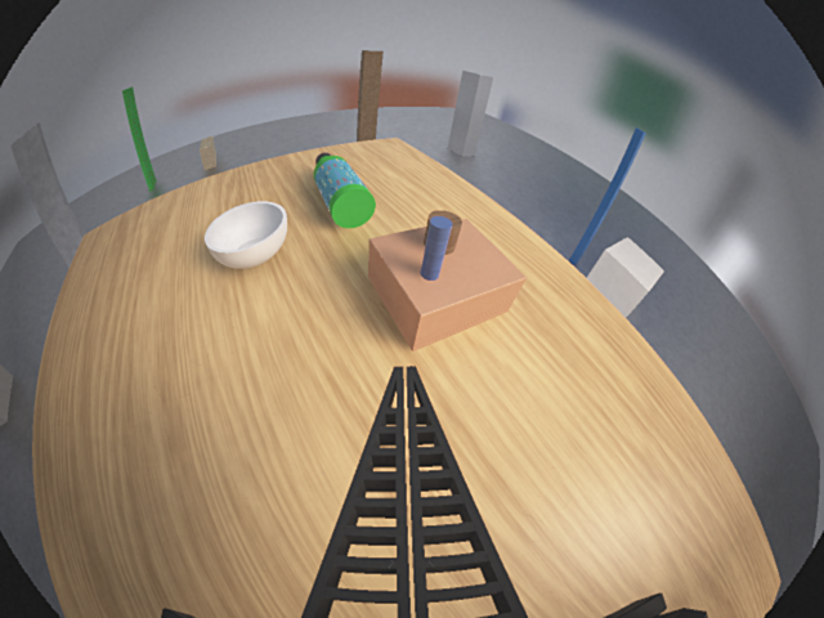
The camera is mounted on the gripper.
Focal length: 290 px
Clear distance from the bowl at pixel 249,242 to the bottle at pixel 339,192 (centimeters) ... 5.3
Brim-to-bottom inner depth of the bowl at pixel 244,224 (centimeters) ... 4.0
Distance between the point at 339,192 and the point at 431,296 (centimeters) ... 18.2
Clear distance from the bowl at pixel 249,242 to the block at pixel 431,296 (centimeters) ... 9.7
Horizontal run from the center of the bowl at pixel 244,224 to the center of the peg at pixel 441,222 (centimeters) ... 20.9
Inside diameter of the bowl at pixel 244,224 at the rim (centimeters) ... 8.9
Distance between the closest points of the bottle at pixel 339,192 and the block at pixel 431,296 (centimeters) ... 8.7
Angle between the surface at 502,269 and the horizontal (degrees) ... 0
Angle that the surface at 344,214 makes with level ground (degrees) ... 90
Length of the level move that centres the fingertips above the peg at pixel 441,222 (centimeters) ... 12.3
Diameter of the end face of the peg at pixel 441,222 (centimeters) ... 1.6
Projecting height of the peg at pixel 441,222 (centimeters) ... 5.2
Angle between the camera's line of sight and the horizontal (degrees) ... 50
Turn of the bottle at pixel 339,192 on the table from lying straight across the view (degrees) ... 64
